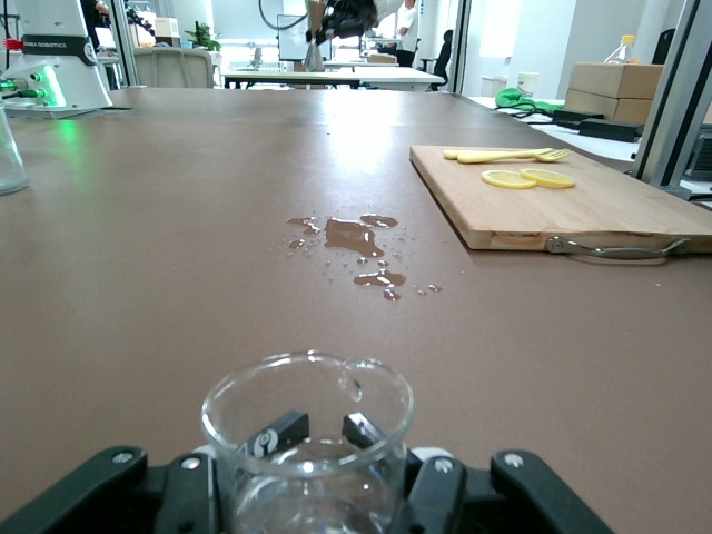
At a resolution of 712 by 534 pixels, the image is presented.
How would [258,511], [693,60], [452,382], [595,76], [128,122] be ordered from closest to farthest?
[258,511], [452,382], [693,60], [128,122], [595,76]

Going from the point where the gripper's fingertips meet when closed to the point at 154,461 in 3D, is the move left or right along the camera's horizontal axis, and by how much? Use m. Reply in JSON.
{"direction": "left", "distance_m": 0.066}

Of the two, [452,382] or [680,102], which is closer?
[452,382]

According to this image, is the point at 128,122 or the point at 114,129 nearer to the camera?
the point at 114,129

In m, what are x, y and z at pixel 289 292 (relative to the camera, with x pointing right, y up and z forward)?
(-0.044, -0.015, 0.277)

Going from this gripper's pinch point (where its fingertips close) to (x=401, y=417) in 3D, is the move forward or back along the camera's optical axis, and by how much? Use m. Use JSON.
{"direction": "forward", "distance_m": 0.036}

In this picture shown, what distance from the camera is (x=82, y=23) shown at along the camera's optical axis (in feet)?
2.858

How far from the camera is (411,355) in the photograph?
0.731ft

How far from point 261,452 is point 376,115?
1007 millimetres

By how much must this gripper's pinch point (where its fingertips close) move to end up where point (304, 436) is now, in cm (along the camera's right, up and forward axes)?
(-1.1, -0.8, 1.0)

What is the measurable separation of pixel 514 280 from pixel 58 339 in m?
0.278

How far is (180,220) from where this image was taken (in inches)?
15.09

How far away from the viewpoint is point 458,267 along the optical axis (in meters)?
0.315

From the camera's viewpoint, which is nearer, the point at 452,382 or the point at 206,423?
the point at 206,423

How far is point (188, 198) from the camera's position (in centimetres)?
43.8

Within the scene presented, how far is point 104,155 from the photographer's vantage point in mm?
596

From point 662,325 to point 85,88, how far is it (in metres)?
1.088

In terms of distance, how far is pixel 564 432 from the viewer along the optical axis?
0.179 metres

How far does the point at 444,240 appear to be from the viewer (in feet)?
1.172

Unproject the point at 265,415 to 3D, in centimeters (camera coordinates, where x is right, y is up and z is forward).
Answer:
(-4.0, -6.3, 18.5)

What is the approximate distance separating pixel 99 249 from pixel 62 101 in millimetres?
781

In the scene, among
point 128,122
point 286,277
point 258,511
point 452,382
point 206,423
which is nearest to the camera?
point 258,511

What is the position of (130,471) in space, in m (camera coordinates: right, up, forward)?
(-0.053, -0.047, 0.099)

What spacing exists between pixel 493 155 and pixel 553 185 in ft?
0.368

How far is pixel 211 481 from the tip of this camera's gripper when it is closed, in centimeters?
6.6

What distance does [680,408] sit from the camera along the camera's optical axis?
19.3 centimetres

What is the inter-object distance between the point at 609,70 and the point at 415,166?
2.284ft
